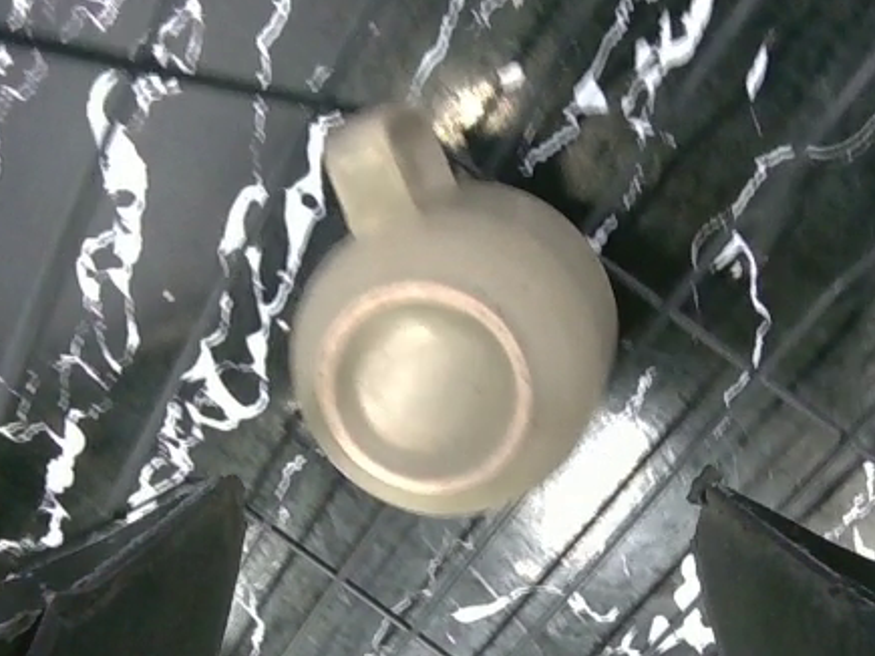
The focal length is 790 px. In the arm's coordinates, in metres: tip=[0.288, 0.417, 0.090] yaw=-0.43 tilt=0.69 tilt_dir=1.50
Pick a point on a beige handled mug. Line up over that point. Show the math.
Beige handled mug: pixel (453, 335)
Where the gripper would land: (463, 501)
Gap right in the picture ≈ 0.000 m
Gap up in the picture ≈ 0.032 m
Picture right, in the arm's axes = (cos(yaw), sin(yaw)) = (cos(-0.43), sin(-0.43)) = (0.909, -0.417)
Picture up, in the arm's axes = (-sin(yaw), cos(yaw)) = (0.417, 0.909)
Move = gap right × picture right + gap up × picture up = 0.000 × (0.909, -0.417) + 0.032 × (0.417, 0.909) = (0.013, 0.029) m
Goal = tip + move = (0.288, 0.417) + (0.013, 0.029) = (0.301, 0.446) m
Length of the move = √(0.013² + 0.029²) = 0.032 m
Already lined up (within 0.02 m)? 0.032 ≥ 0.02, so no
